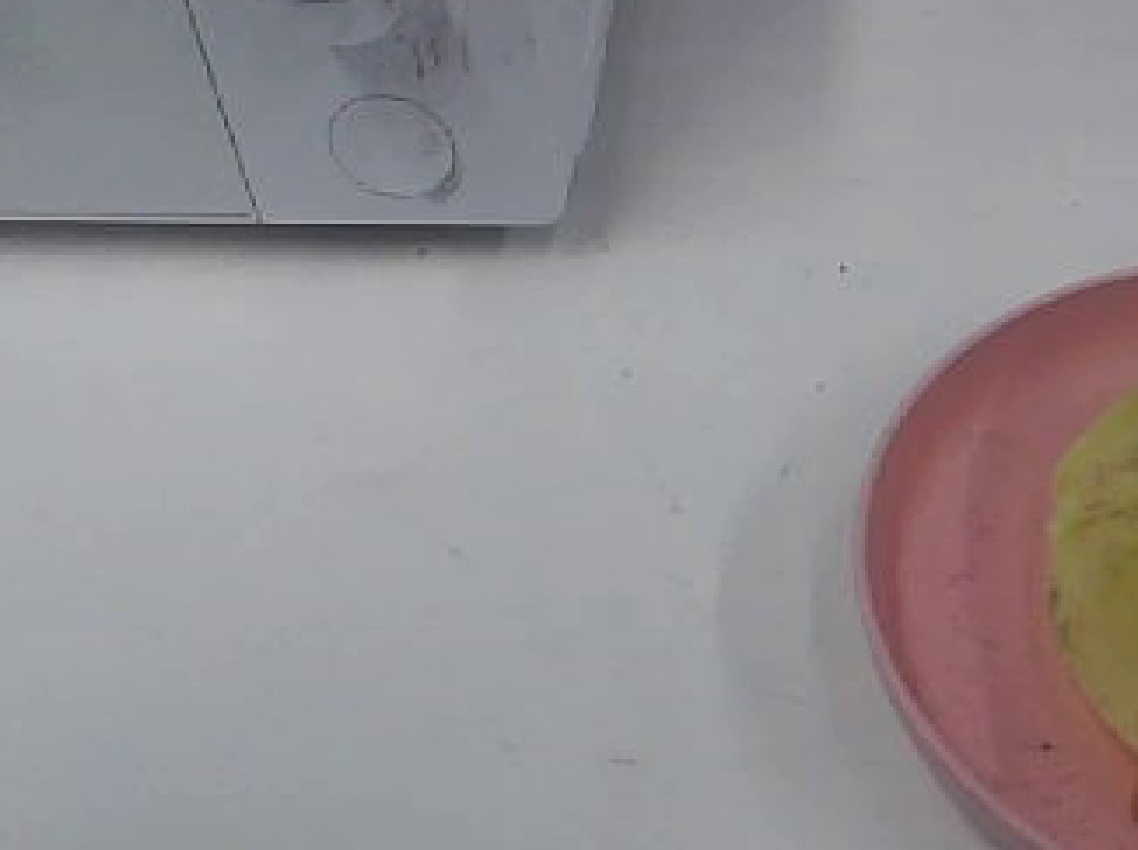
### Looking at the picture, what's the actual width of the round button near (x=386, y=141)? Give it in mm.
For the round button near (x=386, y=141), the width is 35 mm.

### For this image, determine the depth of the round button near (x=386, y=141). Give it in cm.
Along the camera's viewing axis, the round button near (x=386, y=141) is 50.1 cm out.

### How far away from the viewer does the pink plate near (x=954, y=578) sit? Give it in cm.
In this image, the depth of the pink plate near (x=954, y=578) is roughly 44.5 cm.

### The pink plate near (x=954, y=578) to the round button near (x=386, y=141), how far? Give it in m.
The segment joining the pink plate near (x=954, y=578) and the round button near (x=386, y=141) has a length of 0.207 m.

